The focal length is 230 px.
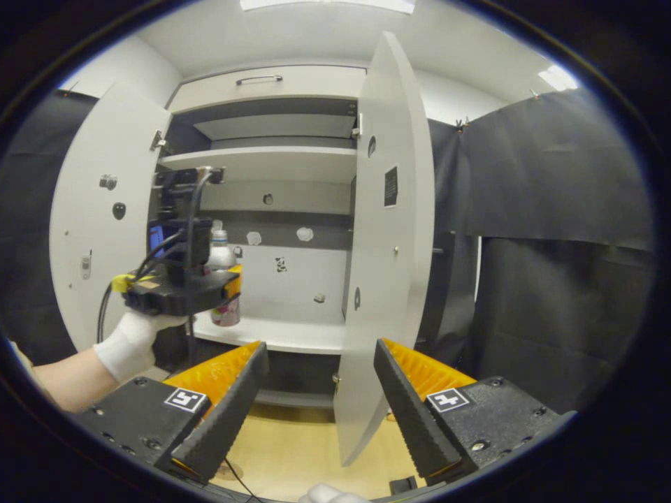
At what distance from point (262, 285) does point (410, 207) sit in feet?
2.033

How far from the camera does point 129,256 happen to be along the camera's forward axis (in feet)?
1.025

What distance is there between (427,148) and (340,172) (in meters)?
0.431

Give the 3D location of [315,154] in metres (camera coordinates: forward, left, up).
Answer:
(0.421, 0.038, 0.228)

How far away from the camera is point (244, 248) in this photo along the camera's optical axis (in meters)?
0.673

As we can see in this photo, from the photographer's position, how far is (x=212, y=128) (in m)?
0.511

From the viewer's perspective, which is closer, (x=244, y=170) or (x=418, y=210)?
(x=418, y=210)

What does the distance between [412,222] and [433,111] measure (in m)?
1.291

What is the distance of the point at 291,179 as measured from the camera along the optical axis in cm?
64.5

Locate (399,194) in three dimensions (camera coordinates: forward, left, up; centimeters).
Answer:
(18.8, -5.7, 5.7)

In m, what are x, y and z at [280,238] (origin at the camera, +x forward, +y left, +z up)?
(0.679, 0.169, 0.046)

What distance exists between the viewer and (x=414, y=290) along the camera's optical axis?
0.514ft

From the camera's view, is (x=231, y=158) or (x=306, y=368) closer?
(x=231, y=158)

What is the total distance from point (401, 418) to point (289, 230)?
65.0 centimetres

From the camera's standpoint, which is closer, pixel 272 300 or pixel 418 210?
pixel 418 210

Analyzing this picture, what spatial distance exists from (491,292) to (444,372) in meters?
0.958

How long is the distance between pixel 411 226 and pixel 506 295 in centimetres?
86.2

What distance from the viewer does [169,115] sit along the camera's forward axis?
1.084ft

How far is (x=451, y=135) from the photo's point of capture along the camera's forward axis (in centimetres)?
96.1

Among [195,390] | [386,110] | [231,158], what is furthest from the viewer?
[231,158]

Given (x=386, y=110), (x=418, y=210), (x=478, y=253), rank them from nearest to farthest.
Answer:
1. (x=418, y=210)
2. (x=386, y=110)
3. (x=478, y=253)

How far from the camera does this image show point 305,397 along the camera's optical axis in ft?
1.585

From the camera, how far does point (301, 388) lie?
0.519 meters
